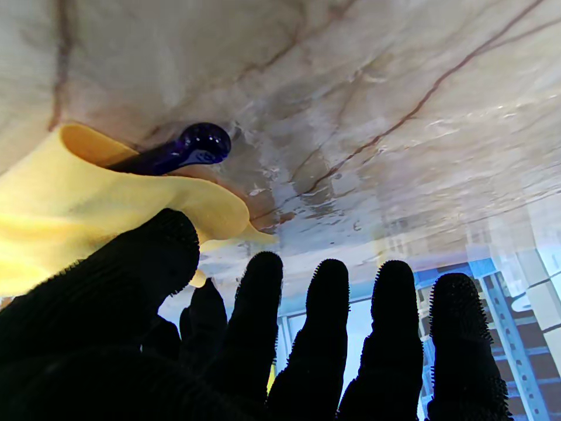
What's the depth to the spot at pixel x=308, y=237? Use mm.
approximately 171 mm
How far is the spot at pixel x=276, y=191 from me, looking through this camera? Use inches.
approximately 4 in
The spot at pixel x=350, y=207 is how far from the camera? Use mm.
approximately 132 mm
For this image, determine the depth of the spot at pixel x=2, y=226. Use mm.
approximately 92 mm
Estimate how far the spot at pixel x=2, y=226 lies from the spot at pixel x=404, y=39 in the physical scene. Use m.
approximately 0.11 m
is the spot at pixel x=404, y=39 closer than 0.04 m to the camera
nope
